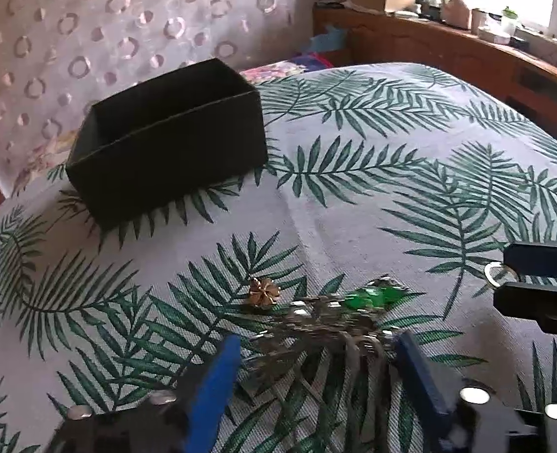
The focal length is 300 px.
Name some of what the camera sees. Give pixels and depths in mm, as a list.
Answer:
- hair comb [335,343]: 118 mm

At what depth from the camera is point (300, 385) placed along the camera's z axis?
0.360ft

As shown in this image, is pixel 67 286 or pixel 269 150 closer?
pixel 67 286

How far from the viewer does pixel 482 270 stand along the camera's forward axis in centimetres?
13.4

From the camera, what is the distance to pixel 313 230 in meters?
0.166

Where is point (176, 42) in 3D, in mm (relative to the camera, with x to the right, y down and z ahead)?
(-687, -1185, 1622)

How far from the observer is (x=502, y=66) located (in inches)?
33.81

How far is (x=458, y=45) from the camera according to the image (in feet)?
3.306

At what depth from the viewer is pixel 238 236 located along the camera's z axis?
169 mm

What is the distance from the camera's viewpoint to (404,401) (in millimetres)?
98

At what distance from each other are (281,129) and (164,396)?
22.3cm

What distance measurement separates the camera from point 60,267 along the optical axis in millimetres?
174

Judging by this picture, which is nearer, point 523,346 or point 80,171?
point 523,346

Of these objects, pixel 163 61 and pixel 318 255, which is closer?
pixel 318 255

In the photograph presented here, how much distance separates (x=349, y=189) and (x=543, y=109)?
1.203 metres

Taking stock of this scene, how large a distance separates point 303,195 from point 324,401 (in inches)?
4.75

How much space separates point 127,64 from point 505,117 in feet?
6.583

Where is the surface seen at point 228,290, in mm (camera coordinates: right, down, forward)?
(-25, 31, 146)
